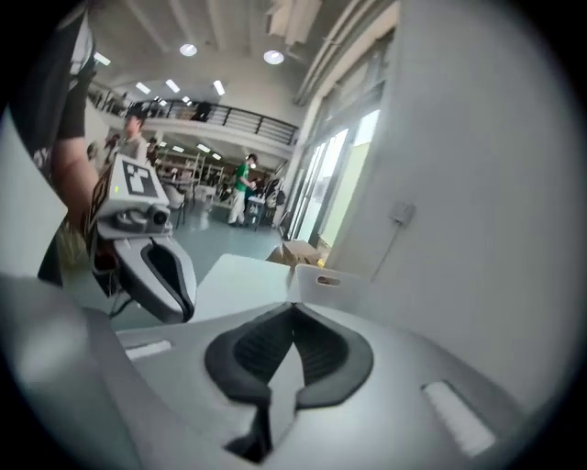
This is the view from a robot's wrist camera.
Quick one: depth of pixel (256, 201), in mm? 3537 mm
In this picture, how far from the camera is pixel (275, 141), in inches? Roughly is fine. 173 in
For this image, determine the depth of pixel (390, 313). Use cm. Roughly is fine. 45 cm
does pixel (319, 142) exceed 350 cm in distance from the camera no
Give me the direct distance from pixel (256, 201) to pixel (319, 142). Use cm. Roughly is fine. 212 cm
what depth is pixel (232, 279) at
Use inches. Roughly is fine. 23 in
